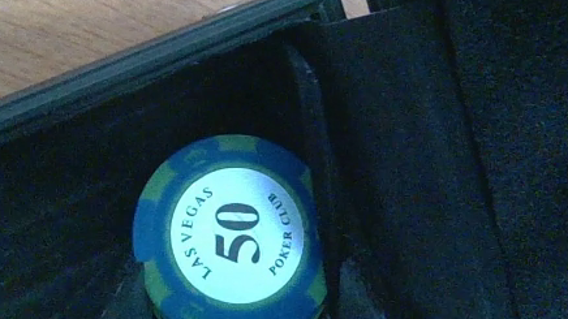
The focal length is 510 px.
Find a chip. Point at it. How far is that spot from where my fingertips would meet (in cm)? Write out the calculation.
Where the fingertips would meet: pixel (239, 280), depth ≈ 9.5 cm
Chip: pixel (226, 242), depth ≈ 8.8 cm
Forward = object depth - fingertip depth = 8.8 - 9.5 = -0.7 cm
Right of the fingertips ≈ -0.2 cm
Down from the fingertips ≈ -0.9 cm
Total distance = sqrt(forward^2 + right^2 + down^2) = sqrt((-0.7)^2 + (-0.2)^2 + (-0.9)^2) = 1.2 cm
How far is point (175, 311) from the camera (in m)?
0.08
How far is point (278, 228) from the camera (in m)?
0.09
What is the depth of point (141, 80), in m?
0.10
